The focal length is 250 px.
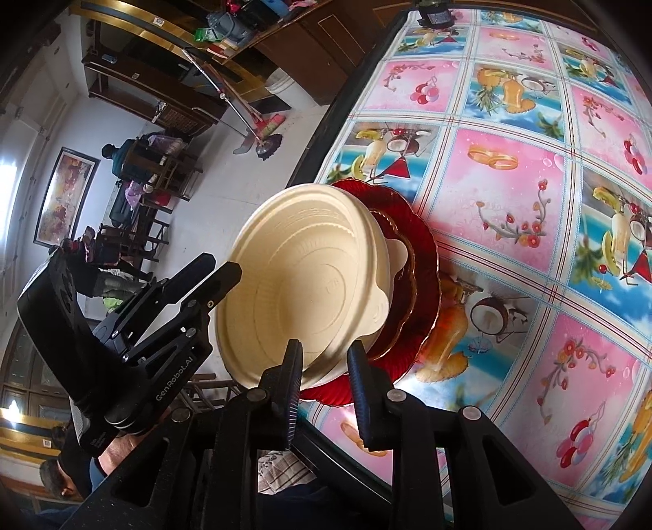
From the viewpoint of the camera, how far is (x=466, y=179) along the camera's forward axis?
0.657 ft

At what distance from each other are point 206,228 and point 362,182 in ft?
7.37

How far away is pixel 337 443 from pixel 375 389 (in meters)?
0.19

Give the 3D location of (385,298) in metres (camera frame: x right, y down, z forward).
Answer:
(0.031, 0.008, 0.119)

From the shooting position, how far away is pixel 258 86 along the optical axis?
156.0 centimetres

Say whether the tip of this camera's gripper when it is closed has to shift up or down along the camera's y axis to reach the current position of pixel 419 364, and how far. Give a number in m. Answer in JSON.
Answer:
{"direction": "down", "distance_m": 0.035}

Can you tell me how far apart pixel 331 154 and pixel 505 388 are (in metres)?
0.33

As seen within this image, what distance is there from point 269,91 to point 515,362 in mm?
2075

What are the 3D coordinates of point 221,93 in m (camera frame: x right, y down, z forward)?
(-0.787, -1.467, 1.420)

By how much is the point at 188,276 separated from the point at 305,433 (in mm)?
204

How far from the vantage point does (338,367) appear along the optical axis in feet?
0.42

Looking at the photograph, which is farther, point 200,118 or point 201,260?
point 200,118

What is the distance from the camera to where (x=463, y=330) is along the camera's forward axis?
0.18m

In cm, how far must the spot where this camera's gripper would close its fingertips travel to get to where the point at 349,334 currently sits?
1.7

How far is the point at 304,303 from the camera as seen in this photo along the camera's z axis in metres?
0.20

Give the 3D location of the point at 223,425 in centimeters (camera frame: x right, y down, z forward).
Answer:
(-2.9, 4.3, 6.2)

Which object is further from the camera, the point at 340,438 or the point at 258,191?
the point at 258,191

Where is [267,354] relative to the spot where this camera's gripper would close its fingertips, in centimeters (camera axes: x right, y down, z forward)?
(-4.4, 2.1, 6.0)

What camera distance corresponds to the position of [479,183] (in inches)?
7.53

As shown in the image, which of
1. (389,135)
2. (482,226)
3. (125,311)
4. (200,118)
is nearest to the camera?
(125,311)

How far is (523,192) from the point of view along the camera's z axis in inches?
6.44

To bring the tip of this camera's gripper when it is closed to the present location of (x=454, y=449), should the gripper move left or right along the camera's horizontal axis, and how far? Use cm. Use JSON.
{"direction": "right", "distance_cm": 4.1}

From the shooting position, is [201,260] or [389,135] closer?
[201,260]

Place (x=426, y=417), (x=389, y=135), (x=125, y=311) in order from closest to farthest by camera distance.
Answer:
(x=426, y=417)
(x=125, y=311)
(x=389, y=135)

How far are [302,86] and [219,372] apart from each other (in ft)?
6.90

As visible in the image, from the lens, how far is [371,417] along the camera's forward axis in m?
0.07

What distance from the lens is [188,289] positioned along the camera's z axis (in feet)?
0.63
